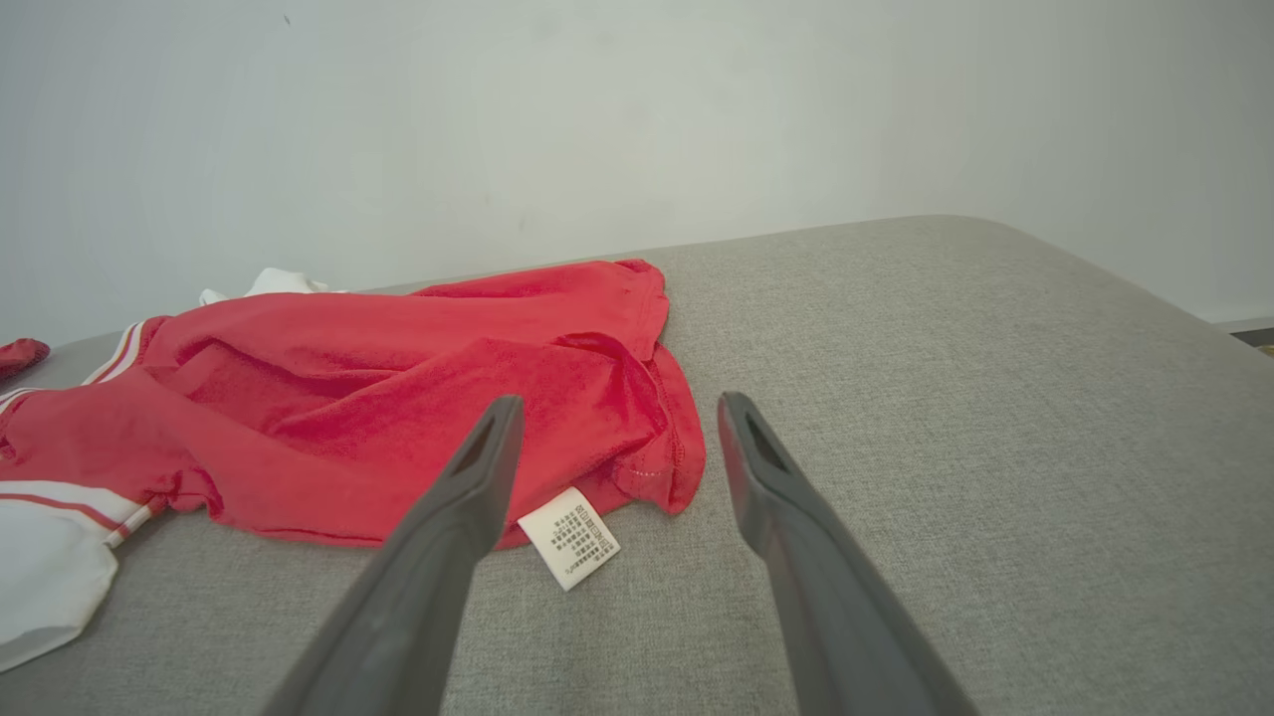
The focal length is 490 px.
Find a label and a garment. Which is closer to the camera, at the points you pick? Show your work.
Label: pixel (572, 540), depth: about 18.6 cm
Garment: pixel (281, 409), depth: about 27.0 cm
Comparison: 18.6 < 27.0
Closer: label
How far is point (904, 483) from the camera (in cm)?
19.8
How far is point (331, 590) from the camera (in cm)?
19.0
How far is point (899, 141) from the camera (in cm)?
57.5
